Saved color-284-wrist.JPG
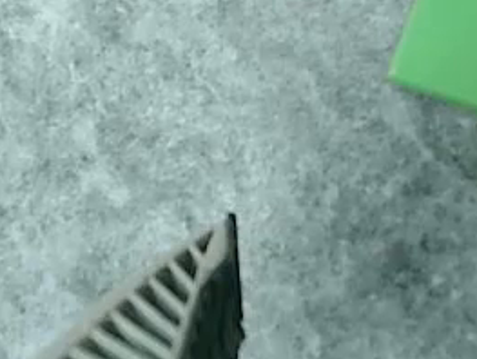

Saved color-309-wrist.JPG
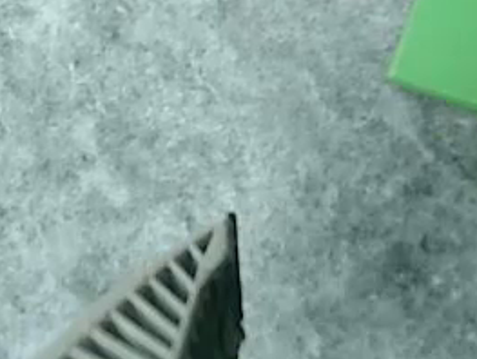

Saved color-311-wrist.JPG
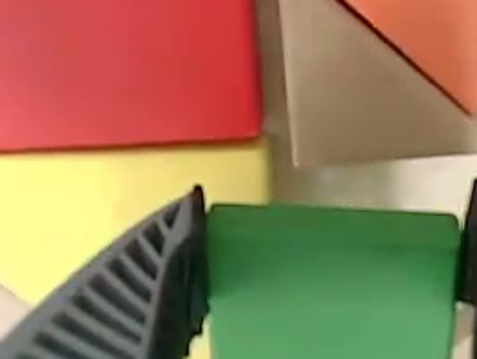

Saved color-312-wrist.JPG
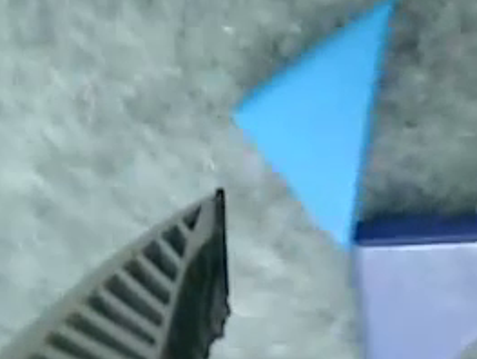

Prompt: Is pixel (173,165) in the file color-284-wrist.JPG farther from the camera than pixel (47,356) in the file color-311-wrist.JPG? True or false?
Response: True

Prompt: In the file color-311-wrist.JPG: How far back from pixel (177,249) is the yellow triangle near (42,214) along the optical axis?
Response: About 2.4 cm

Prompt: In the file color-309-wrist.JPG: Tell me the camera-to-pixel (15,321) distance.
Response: About 15.6 cm

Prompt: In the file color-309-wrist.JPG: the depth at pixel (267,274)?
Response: About 14.0 cm

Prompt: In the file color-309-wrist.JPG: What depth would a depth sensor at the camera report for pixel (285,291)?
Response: About 13.8 cm

